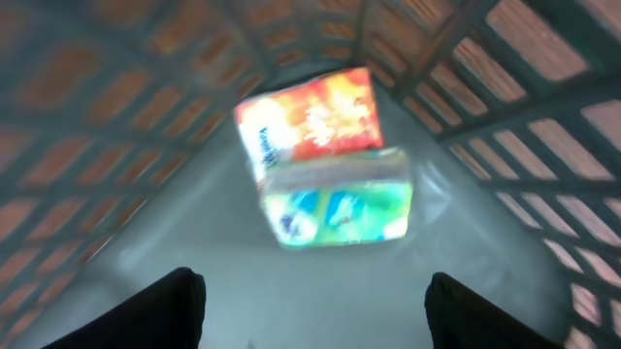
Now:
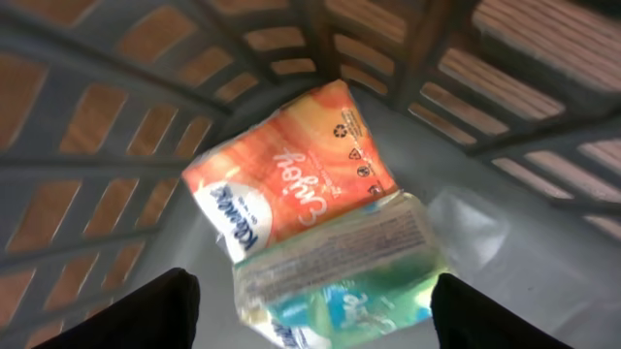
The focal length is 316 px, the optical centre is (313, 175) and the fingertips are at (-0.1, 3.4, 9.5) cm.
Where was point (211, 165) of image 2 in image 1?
[258, 106]
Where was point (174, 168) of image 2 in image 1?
[229, 104]
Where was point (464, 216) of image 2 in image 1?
[424, 186]
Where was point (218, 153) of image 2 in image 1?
[266, 99]
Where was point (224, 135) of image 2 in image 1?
[269, 87]
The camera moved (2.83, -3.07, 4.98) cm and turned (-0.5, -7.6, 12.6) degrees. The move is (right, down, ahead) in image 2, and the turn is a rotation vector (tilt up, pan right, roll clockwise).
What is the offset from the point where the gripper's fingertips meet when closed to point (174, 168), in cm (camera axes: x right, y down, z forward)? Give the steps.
Same point in image 1: (229, 104)
Lens distortion: small
Corrected for the turn = (229, 104) rotated by (0.5, 7.6, -12.6) degrees = (259, 118)
Shift in x = 259 - 174 = 85 px
Pixels from centre = 259 - 313 = -54 px
Depth = (focal length · move right - pixels from centre · move ahead) / shift = (316 · 2.83 - (-54) · 4.98) / 85 = (894.28 - (-268.92)) / 85 = 1163.2 / 85 = 13.7 cm
Right of the camera = (x - centre x) · depth / focal length = (174 - 313) · 13.7 / 316 = -6.0 cm
Down from the camera = (y - centre y) · depth / focal length = (168 - 175) · 13.7 / 316 = -0.3 cm
From the fingertips = (right, down, depth) - fingertips = (-6.0, -0.3, 13.7) - (-0.1, 3.4, 9.5) = (-5.9, -3.7, 4.2) cm
Between the fingers? no
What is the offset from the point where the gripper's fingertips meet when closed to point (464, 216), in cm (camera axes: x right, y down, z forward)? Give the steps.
Same point in image 1: (424, 186)
Lens distortion: small
Corrected for the turn = (424, 186) rotated by (0.5, 7.6, -12.6) degrees = (473, 153)
Shift in y = 153 - 216 = -63 px
Pixels from centre = 153 - 175 = -22 px
Depth = (focal length · move down - pixels from centre · move ahead) / shift = (316 · (-3.07) - (-22) · 4.98) / (-63) = (-970.12 - (-109.56)) / (-63) = -860.56 / (-63) = 13.7 cm
Right of the camera = (x - centre x) · depth / focal length = (464 - 313) · 13.7 / 316 = 6.5 cm
Down from the camera = (y - centre y) · depth / focal length = (216 - 175) · 13.7 / 316 = 1.8 cm
From the fingertips = (right, down, depth) - fingertips = (6.5, 1.8, 13.7) - (-0.1, 3.4, 9.5) = (6.6, -1.6, 4.2) cm
Between the fingers? no
